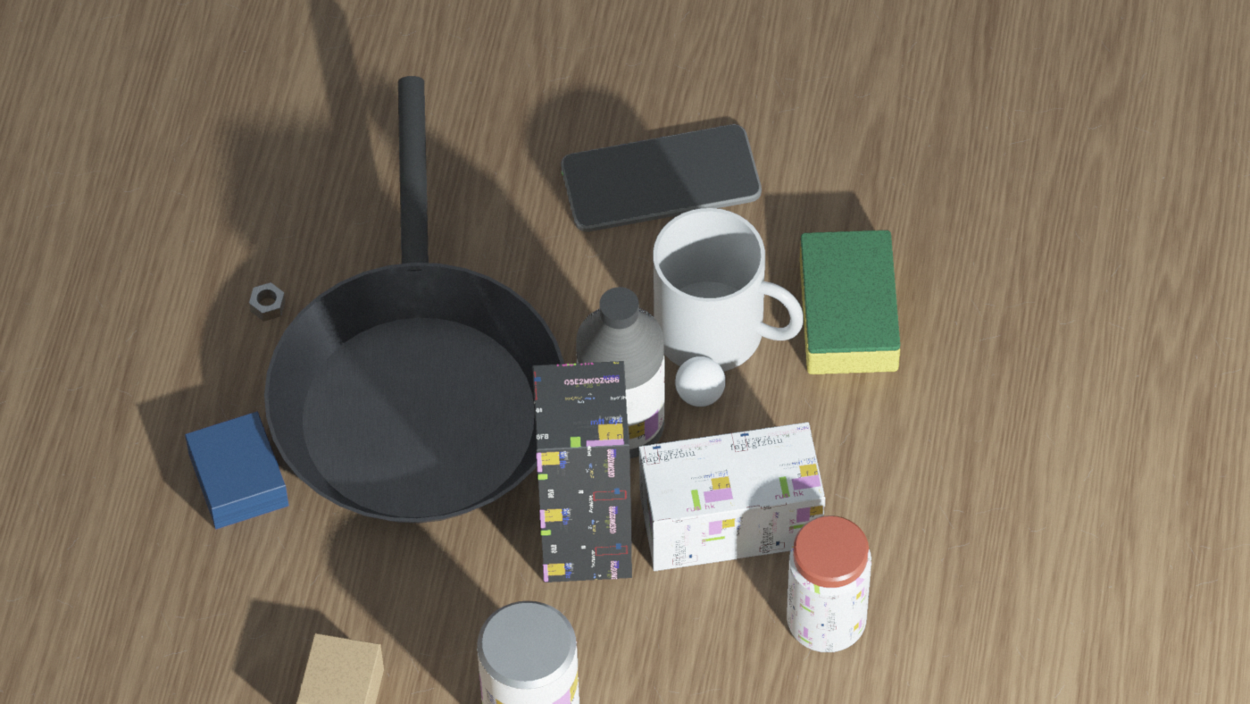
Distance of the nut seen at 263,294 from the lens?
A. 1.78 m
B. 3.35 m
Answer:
B. 3.35 m
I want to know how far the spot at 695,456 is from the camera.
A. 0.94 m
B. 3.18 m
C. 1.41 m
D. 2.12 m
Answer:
B. 3.18 m
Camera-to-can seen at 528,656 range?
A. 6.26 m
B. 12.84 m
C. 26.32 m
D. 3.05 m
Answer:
D. 3.05 m
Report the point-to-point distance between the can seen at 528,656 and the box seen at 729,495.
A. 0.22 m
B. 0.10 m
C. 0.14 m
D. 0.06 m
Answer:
A. 0.22 m
